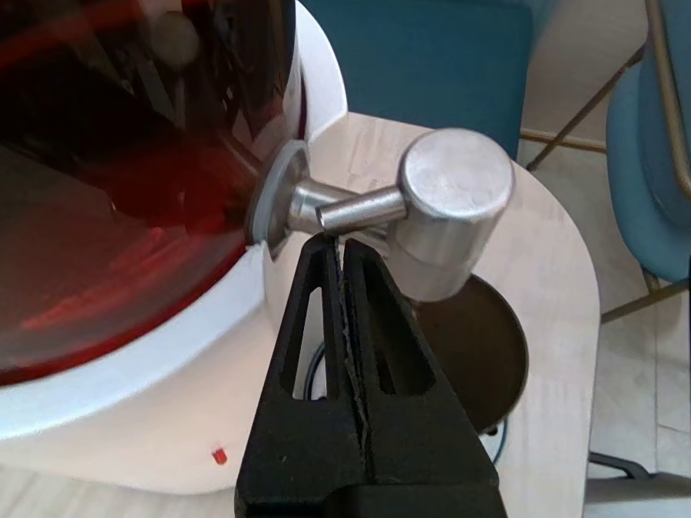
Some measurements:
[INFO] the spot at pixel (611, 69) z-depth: 1.165 m
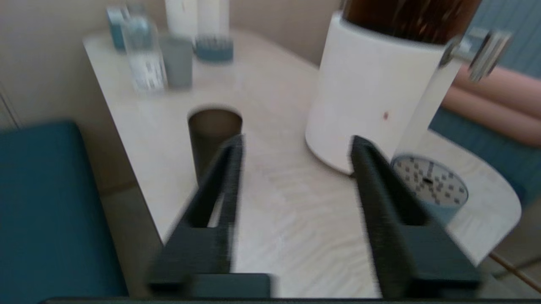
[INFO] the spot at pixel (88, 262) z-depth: 0.622 m
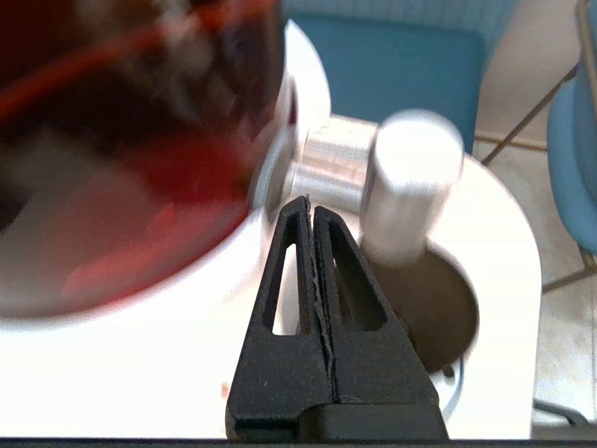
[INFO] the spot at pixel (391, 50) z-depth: 1.032 m
